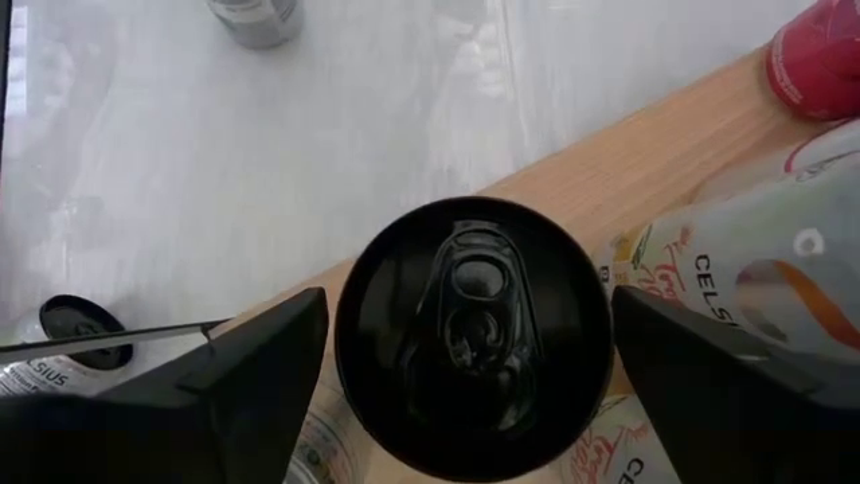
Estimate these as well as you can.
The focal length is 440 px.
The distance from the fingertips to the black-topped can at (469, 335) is 1.4 cm.
